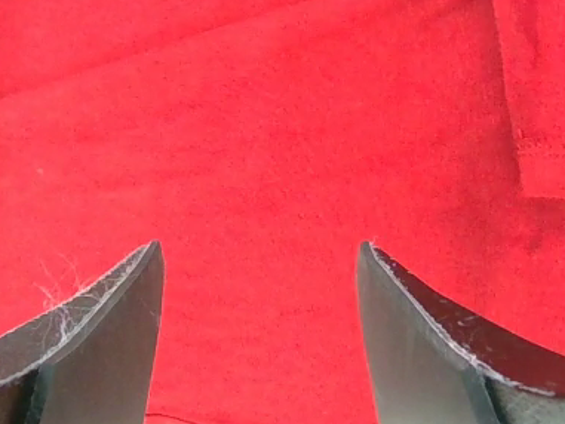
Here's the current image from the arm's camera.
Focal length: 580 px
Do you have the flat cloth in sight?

yes

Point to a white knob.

I can't see the white knob here.

